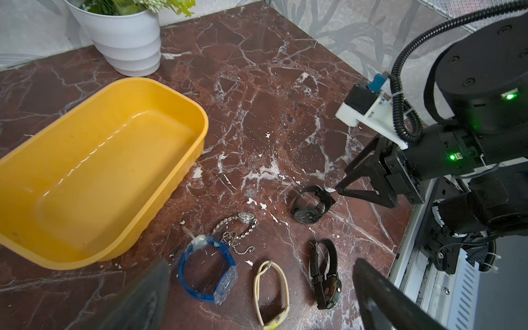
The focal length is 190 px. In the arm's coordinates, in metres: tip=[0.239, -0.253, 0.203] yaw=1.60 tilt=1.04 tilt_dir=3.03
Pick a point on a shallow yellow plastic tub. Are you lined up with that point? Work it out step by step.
Shallow yellow plastic tub: at (114, 171)
Going straight down, the gripper lands at: (235, 279)
Gap right in the picture ≈ -0.190 m
Gap up in the picture ≈ 0.134 m
Picture right, in the arm's axes = (cos(yaw), sin(yaw)) = (cos(1.60), sin(1.60)) = (-0.029, 1.000)
Picture up, in the arm's axes = (-sin(yaw), cos(yaw)) = (-1.000, -0.029)
Move = gap right × picture right + gap up × picture up = -0.190 × (-0.029, 1.000) + 0.134 × (-1.000, -0.029) = (-0.128, -0.194) m
Goal = tip + move = (0.239, -0.253) + (-0.128, -0.194) = (0.111, -0.447) m
Distance to move = √((-0.128)² + (-0.194)²) = 0.232 m
Lined up (within 0.02 m)? 0.232 ≥ 0.02, so no
